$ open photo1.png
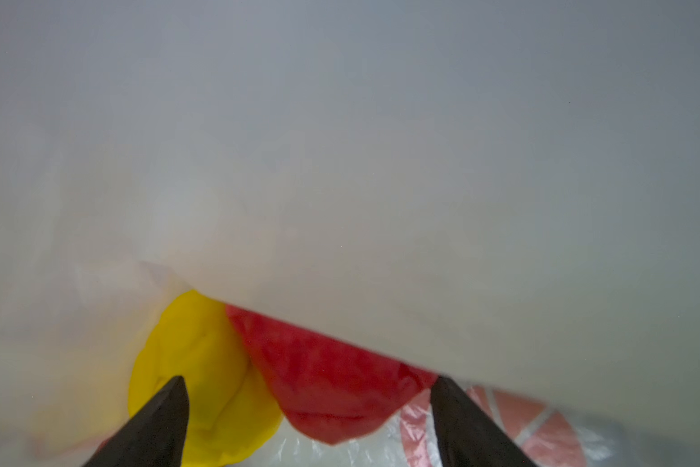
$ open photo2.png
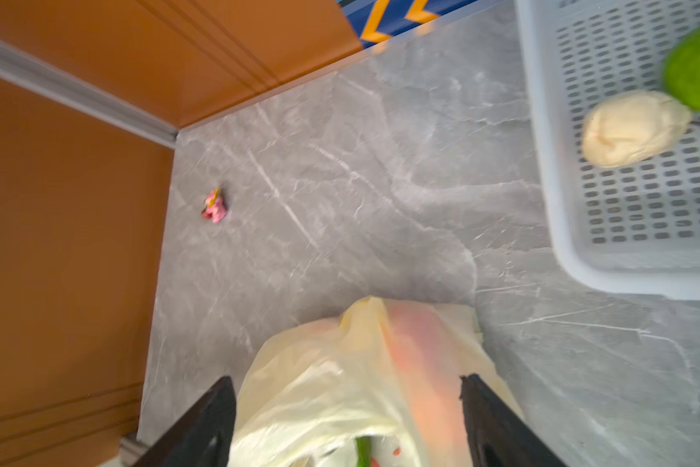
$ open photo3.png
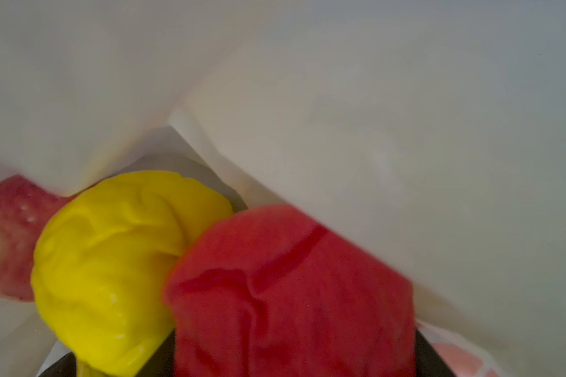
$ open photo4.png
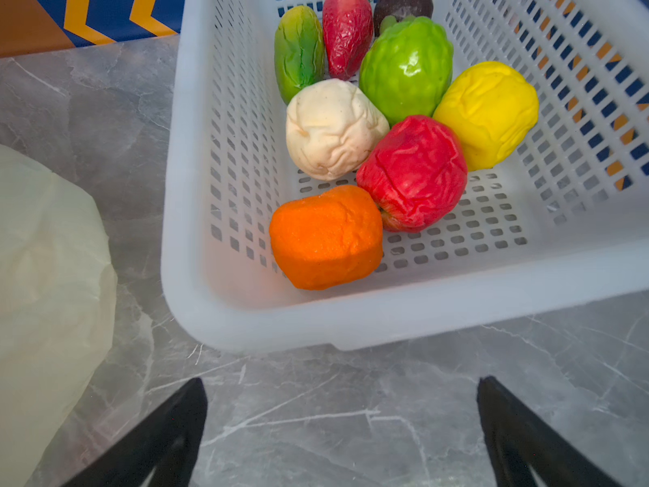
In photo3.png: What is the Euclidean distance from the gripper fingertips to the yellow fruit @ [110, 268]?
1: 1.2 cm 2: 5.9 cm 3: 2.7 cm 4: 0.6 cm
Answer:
2
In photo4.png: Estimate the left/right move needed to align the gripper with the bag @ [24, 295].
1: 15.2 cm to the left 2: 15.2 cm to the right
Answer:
1
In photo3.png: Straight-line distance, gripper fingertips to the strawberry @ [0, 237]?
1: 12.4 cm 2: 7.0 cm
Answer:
1
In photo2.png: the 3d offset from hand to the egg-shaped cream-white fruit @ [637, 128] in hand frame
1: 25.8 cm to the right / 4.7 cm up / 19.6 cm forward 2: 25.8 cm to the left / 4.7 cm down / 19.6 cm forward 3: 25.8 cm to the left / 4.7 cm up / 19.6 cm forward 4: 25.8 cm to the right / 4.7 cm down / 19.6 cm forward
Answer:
1
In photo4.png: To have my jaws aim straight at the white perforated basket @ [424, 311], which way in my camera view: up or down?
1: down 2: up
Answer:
2
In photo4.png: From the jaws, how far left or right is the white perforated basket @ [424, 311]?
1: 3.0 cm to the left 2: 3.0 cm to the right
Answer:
2
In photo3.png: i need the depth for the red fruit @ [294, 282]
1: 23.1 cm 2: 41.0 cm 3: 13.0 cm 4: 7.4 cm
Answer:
4
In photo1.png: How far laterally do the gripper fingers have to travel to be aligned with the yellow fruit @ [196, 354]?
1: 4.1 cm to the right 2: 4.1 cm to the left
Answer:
2
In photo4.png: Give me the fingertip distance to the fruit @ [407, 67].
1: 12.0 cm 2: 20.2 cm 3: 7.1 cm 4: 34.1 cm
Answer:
2
